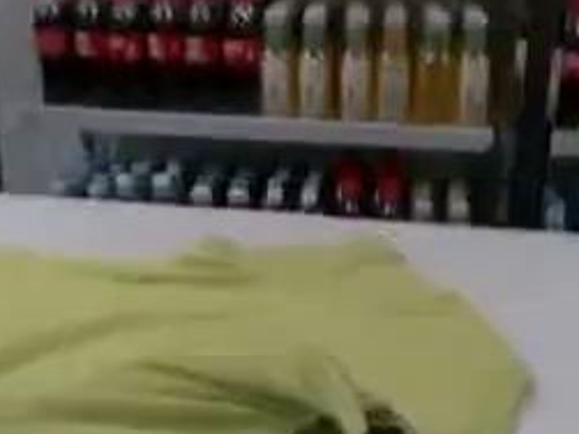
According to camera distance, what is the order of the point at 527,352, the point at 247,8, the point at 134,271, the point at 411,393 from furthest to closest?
1. the point at 247,8
2. the point at 134,271
3. the point at 527,352
4. the point at 411,393

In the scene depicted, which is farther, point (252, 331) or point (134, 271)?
point (134, 271)

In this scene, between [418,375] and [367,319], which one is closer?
[418,375]

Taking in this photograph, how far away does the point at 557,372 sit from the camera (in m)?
0.461

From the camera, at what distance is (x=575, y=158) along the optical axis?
4.587ft

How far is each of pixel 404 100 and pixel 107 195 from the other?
60.7cm

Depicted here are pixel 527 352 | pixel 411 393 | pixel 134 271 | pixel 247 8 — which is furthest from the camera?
pixel 247 8

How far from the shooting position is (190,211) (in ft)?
2.396

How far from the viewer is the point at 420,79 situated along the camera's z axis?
4.501ft

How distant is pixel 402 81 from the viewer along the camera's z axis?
1372 millimetres

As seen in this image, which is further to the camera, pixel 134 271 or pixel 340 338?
pixel 134 271

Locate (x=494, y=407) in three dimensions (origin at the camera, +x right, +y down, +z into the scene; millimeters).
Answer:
(116, 107, 412)

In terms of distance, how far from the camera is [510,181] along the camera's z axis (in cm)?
129.2

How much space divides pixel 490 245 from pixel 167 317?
30.2 centimetres

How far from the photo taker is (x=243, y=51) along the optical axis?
1.398 meters

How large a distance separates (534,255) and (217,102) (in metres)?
0.901

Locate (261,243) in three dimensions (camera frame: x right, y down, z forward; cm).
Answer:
(-2.3, 2.4, 65.3)

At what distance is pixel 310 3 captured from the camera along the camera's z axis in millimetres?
1452

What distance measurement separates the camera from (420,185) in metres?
1.488

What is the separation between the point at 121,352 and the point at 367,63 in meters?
1.016

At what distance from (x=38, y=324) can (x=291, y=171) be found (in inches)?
44.67

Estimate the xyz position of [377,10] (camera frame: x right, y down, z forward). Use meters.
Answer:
(0.165, -0.380, 1.422)

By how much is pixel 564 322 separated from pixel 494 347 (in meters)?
0.083
